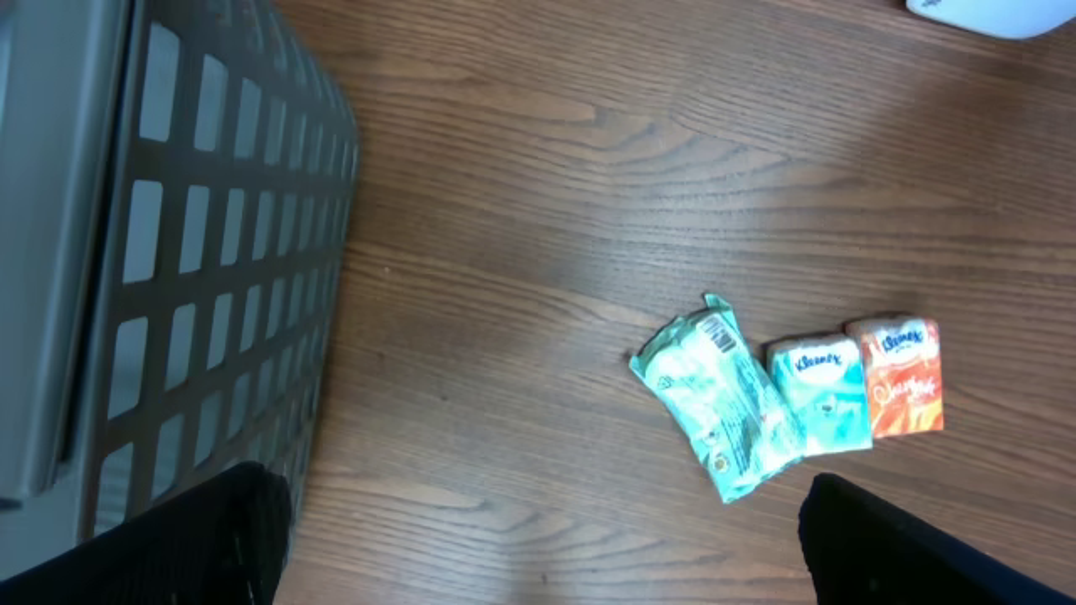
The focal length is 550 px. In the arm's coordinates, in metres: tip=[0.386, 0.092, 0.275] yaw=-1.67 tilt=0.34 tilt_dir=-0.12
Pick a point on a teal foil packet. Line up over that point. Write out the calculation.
Teal foil packet: pixel (696, 367)
Going straight down, the gripper lands at: (537, 305)
Error right in the picture: about 0.105 m
Error up in the picture: about -0.037 m
Picture right, in the arm's axes = (cos(yaw), sin(yaw)) = (cos(-1.67), sin(-1.67)) = (-0.099, -0.995)
Picture up, in the arm's axes = (-sin(yaw), cos(yaw)) = (0.995, -0.099)
Move = error right * picture right + error up * picture up = 0.105 * (-0.099, -0.995) + (-0.037) * (0.995, -0.099) = (-0.047, -0.101) m
Goal = tip + move = (0.386, 0.092) + (-0.047, -0.101) = (0.339, -0.009) m
Distance to move = sqrt((-0.047)^2 + (-0.101)^2) = 0.111 m
Already lined up (within 0.02 m)? 0.111 >= 0.02, so no
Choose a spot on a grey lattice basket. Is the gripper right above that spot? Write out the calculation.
Grey lattice basket: pixel (229, 173)
Going straight down, the gripper lands at: (537, 305)
Error right in the picture: about -0.098 m
Error up in the picture: about 0.066 m
Picture right, in the arm's axes = (cos(yaw), sin(yaw)) = (cos(-1.67), sin(-1.67)) = (-0.099, -0.995)
Picture up, in the arm's axes = (-sin(yaw), cos(yaw)) = (0.995, -0.099)
Move = error right * picture right + error up * picture up = -0.098 * (-0.099, -0.995) + 0.066 * (0.995, -0.099) = (0.075, 0.091) m
Goal = tip + move = (0.386, 0.092) + (0.075, 0.091) = (0.461, 0.183) m
Distance to move = sqrt(0.075^2 + 0.091^2) = 0.118 m
Lined up (within 0.02 m)? 0.118 >= 0.02, so no
